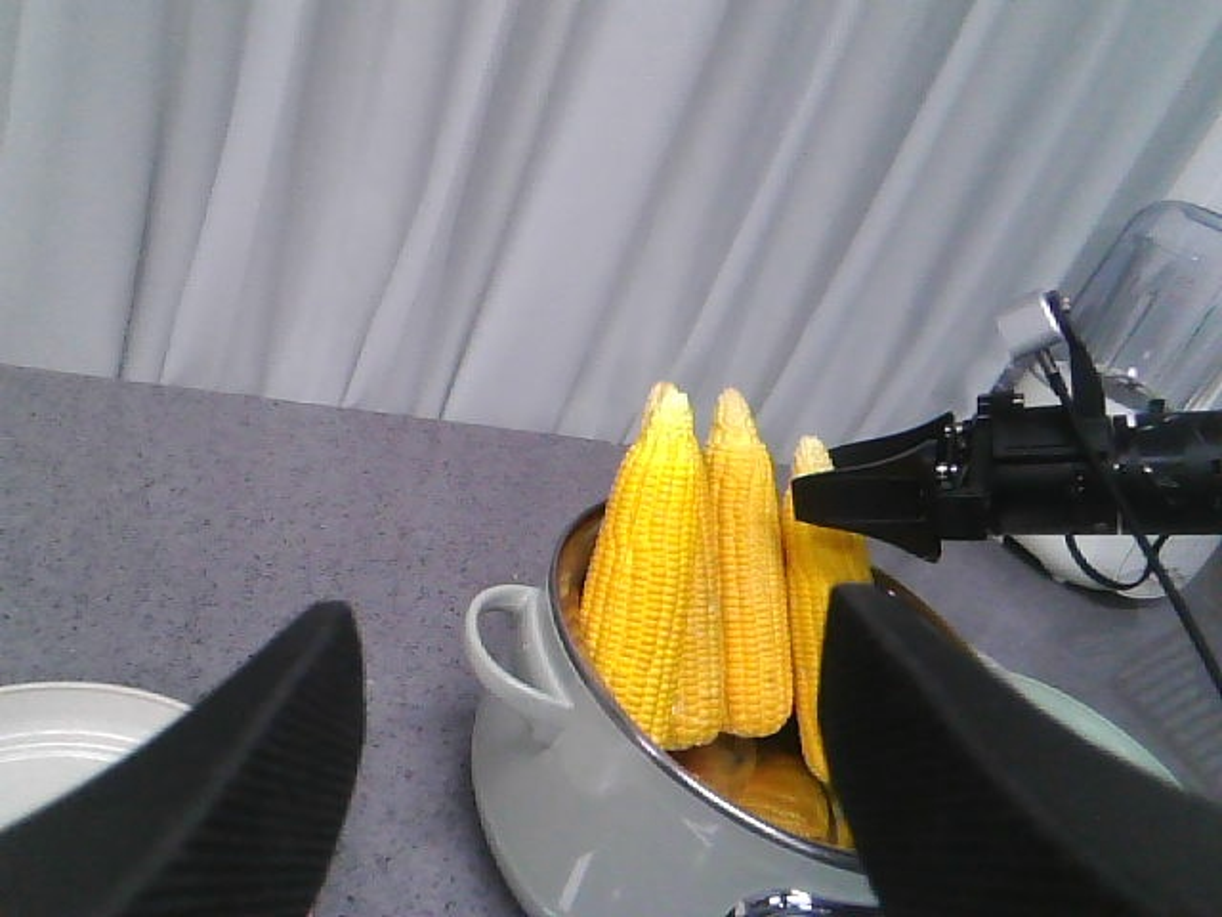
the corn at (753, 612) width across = 0.034 m
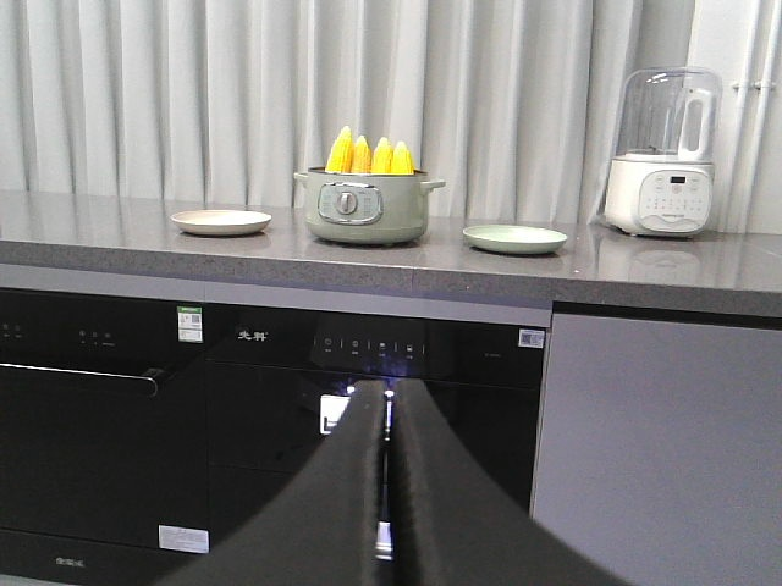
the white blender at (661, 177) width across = 0.215 m
